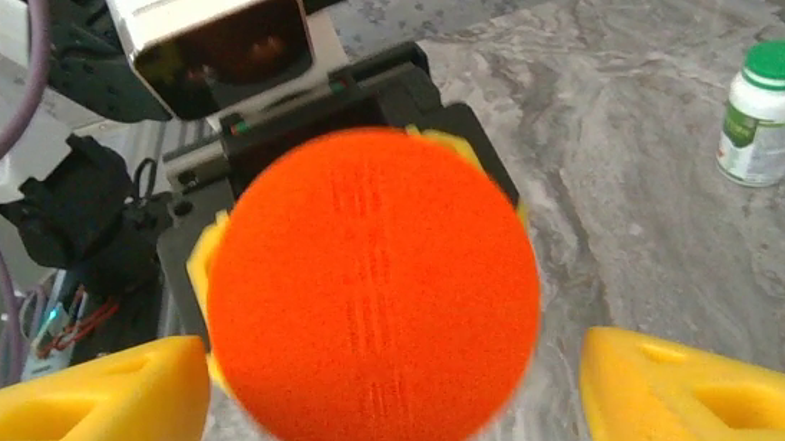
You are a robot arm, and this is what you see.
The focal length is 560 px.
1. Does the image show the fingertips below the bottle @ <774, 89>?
Yes.
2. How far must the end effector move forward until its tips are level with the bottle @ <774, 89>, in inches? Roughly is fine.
Approximately 11 in.
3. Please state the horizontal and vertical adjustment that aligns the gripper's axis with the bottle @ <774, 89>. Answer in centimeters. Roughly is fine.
The gripper should go 26 cm right and 5 cm down.
